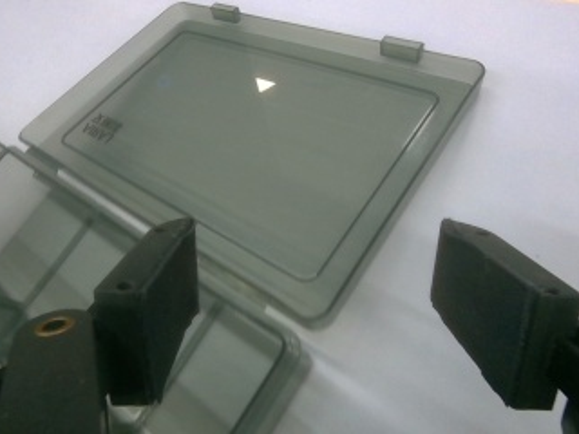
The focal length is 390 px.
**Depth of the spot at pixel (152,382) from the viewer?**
0.068 m

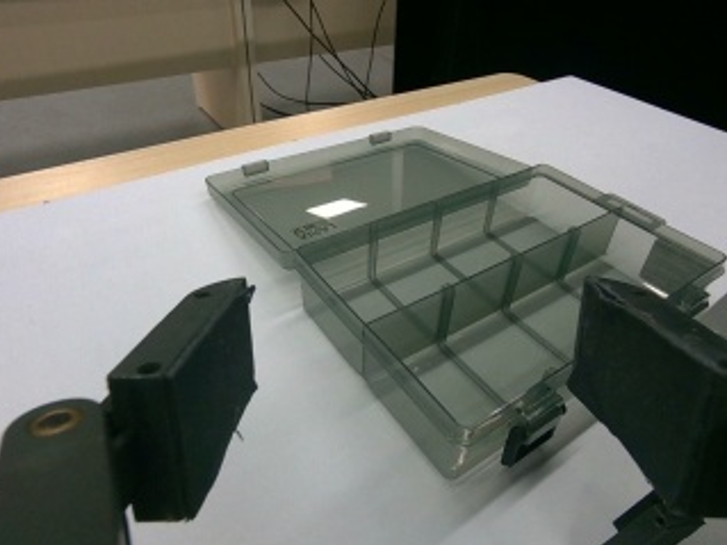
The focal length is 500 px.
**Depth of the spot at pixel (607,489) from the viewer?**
0.203 m

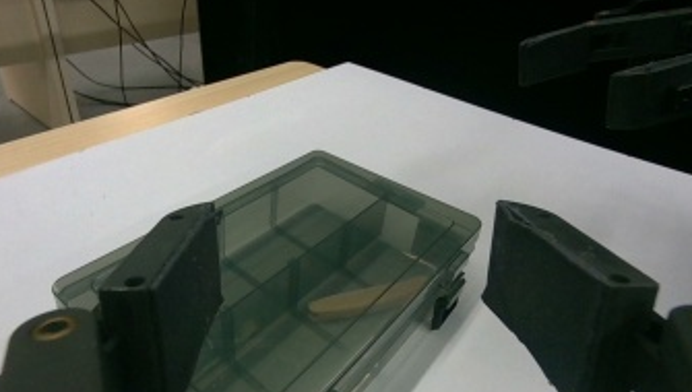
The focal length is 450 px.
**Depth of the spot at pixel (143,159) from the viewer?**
0.382 m

